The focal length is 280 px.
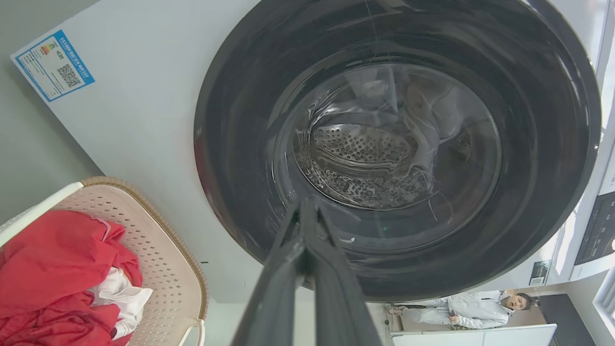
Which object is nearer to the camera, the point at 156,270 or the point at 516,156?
the point at 516,156

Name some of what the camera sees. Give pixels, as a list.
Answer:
- person [472,309]

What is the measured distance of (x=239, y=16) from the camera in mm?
290

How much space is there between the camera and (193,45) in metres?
0.310

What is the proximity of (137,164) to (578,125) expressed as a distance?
1.752 feet

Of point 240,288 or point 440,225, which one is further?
point 240,288

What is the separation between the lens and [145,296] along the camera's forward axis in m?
0.417

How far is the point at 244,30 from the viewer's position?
0.937 ft

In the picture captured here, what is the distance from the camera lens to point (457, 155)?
0.332m

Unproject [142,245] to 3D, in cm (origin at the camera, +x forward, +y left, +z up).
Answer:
(39.9, 24.8, -10.9)

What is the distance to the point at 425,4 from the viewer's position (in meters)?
0.256

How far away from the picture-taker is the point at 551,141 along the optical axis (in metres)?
0.272

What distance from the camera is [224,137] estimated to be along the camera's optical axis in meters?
0.338

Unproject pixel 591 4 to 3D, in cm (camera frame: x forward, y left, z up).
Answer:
(25.3, -26.7, 16.0)

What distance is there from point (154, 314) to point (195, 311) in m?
0.075

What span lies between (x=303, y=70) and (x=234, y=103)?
0.086 metres

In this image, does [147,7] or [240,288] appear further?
[240,288]

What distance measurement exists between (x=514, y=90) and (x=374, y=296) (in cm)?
35.5
